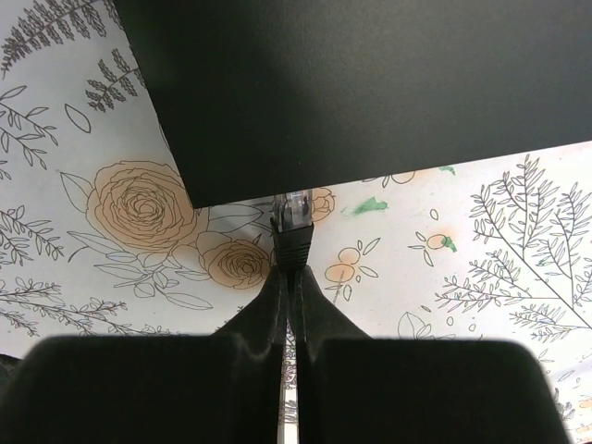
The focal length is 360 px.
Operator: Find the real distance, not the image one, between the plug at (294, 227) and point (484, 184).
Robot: 73 millimeters
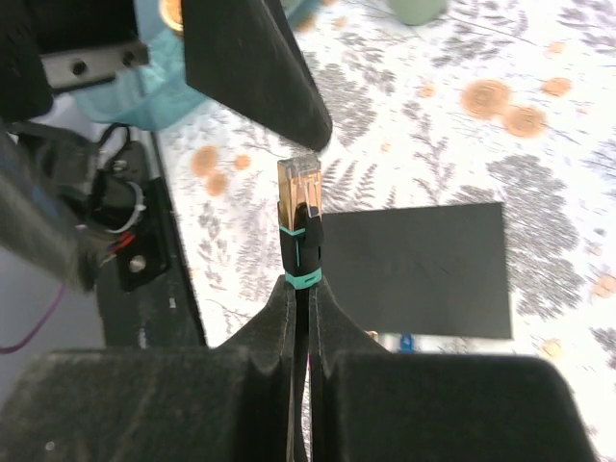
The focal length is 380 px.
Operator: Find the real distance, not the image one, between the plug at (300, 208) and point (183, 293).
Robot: 325 millimeters
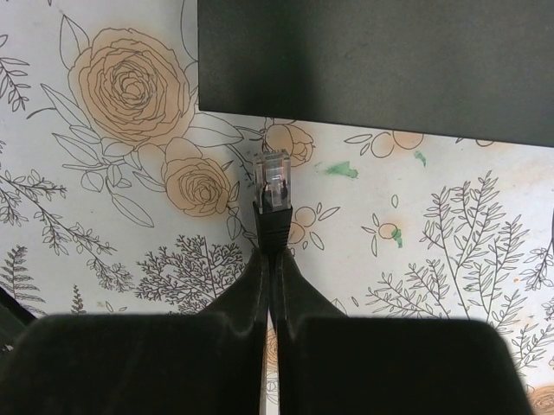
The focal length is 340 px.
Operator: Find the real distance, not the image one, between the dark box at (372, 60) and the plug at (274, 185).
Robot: 48 millimeters
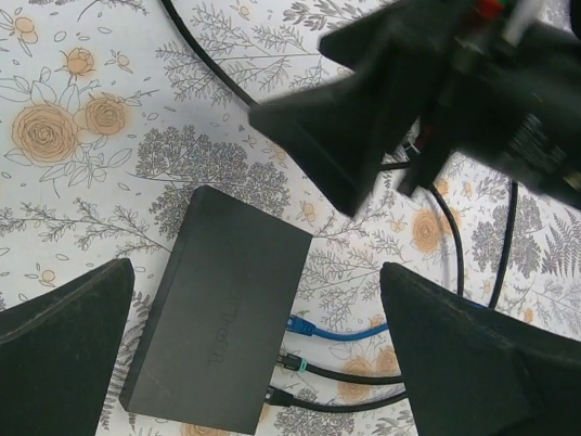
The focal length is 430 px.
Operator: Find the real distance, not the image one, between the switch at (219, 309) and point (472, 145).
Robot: 198 millimeters
